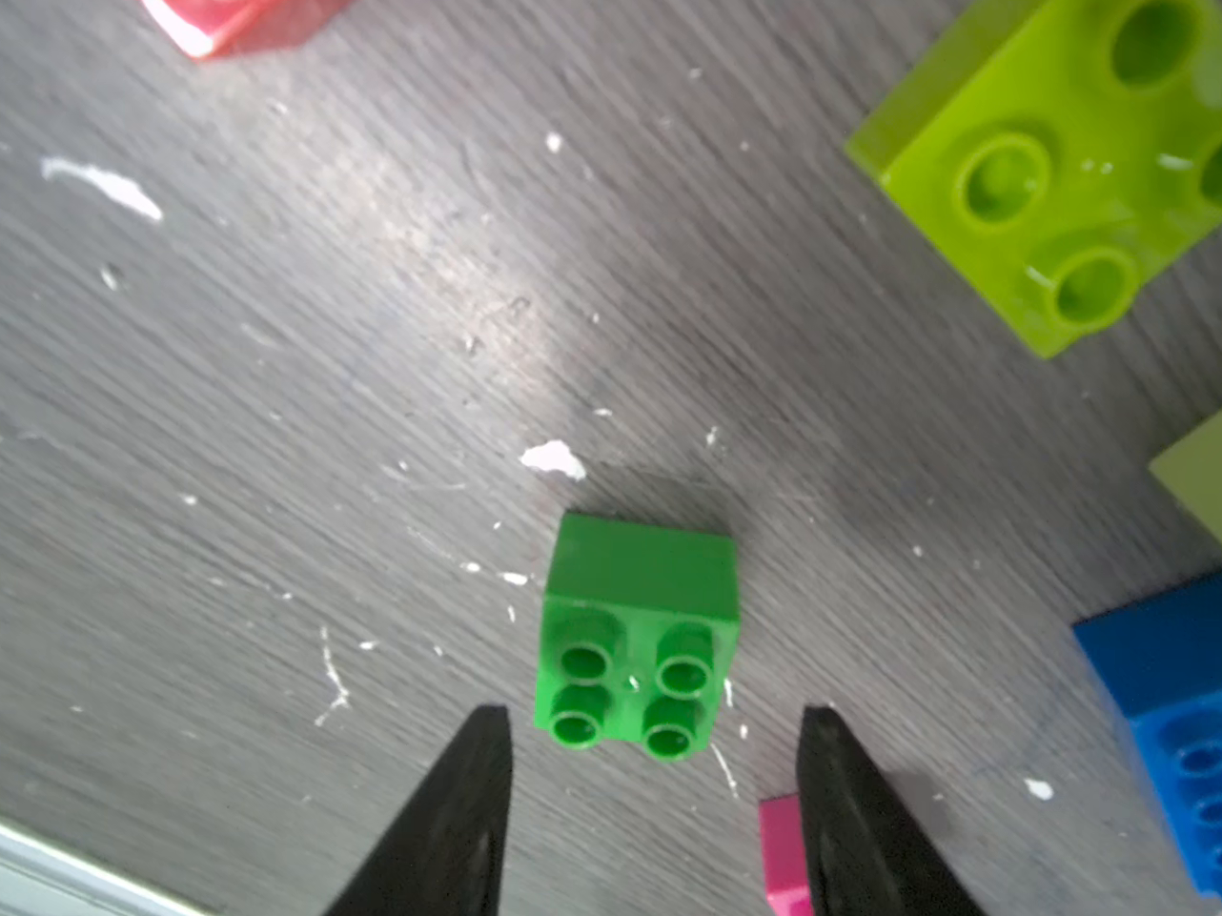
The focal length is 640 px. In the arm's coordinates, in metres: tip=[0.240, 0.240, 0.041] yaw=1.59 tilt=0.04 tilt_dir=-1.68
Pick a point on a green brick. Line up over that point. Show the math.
Green brick: at (638, 618)
Going straight down, the gripper lands at: (678, 685)
Error right in the image ≈ -0.007 m
Error up in the image ≈ 0.010 m
Image right, in the arm's axes = (cos(yaw), sin(yaw)) = (cos(1.59), sin(1.59)) = (-0.019, 1.000)
Image up, in the arm's axes = (-sin(yaw), cos(yaw)) = (-1.000, -0.019)
Move = error right × image right + error up × image up = -0.007 × (-0.019, 1.000) + 0.010 × (-1.000, -0.019) = (-0.010, -0.007) m
New position = tip + move = (0.240, 0.240) + (-0.010, -0.007) = (0.230, 0.233) m
Length of the move = √((-0.010)² + (-0.007)²) = 0.012 m
Lined up before moving (within 0.02 m)? 0.012 < 0.02, so yes
